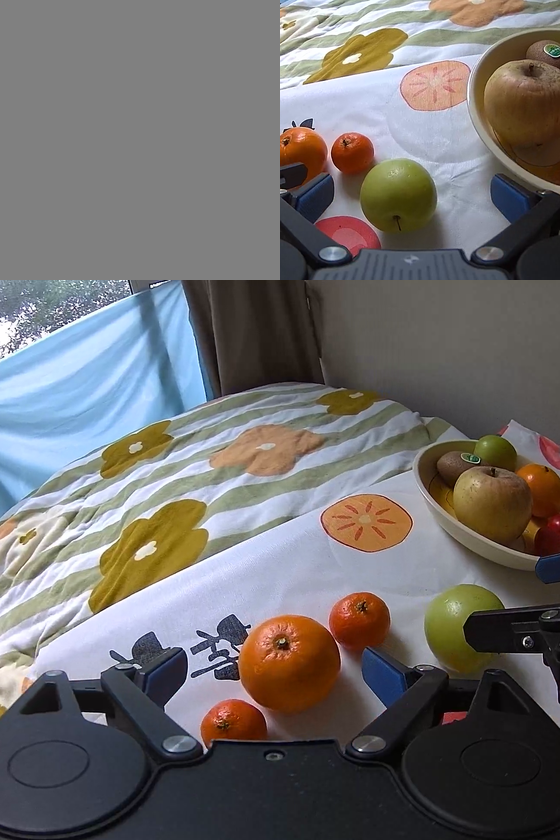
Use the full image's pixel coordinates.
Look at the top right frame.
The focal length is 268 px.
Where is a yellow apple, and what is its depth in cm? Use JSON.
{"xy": [528, 102], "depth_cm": 16.7}
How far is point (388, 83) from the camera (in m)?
0.313
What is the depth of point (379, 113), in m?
0.284
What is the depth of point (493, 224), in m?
0.180
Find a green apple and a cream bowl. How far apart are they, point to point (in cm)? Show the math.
Green apple: pixel (398, 195), depth ≈ 16.9 cm
Cream bowl: pixel (478, 107), depth ≈ 21.6 cm
Gap in the image plane ≈ 8.7 cm
Depth gap = 21.6 - 16.9 = 4.7 cm
Straight-line distance = sqrt(gap in the image plane^2 + depth gap^2) = sqrt(8.7^2 + 4.7^2) = 9.9 cm
